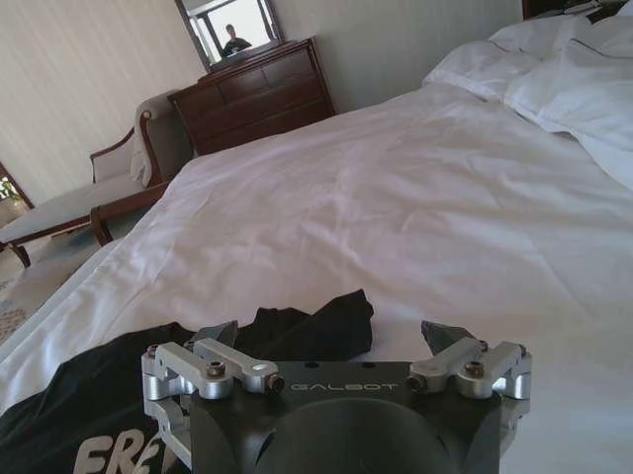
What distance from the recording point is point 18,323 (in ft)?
8.09

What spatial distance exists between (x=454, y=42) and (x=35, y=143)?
3.87 metres

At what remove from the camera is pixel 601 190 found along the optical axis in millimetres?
533

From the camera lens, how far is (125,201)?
1736mm

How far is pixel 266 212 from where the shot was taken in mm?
870

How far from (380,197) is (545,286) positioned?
0.35 m

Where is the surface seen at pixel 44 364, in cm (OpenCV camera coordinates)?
(-45.9, 21.6, 65.3)

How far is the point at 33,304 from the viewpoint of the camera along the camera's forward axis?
8.718 ft

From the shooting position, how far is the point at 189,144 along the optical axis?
136.78 inches

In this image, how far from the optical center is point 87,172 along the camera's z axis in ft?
12.39

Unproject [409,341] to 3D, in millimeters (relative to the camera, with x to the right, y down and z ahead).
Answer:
(110, 117, 440)

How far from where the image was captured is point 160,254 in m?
0.87

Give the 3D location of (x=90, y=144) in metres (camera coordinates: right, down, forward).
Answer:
(-2.106, -0.891, 3.639)

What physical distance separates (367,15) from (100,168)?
2.73 meters

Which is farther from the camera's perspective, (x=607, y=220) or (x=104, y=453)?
(x=607, y=220)

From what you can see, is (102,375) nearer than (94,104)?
Yes

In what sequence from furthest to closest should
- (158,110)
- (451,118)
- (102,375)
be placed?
1. (158,110)
2. (451,118)
3. (102,375)

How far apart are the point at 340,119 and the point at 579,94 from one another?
0.88m

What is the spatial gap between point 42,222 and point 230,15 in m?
2.34

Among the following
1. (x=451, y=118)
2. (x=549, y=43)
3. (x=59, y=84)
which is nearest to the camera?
(x=451, y=118)

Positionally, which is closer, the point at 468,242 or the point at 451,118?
the point at 468,242

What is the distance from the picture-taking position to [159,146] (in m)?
2.98

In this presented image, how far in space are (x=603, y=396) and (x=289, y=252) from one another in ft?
1.56
